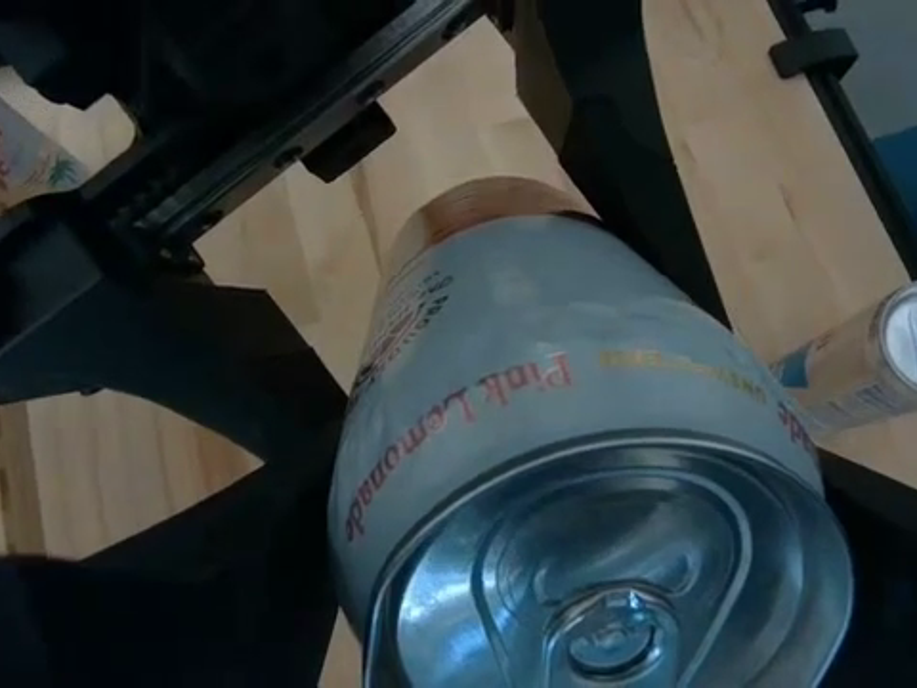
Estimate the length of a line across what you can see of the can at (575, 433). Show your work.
Actual size ≈ 5.7 cm
Edge pixels: (344, 433), (805, 433)
Size in pixels = 805 - 344 = 461 px
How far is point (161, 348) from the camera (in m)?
0.11
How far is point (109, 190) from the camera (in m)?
0.11
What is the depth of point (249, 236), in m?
0.42
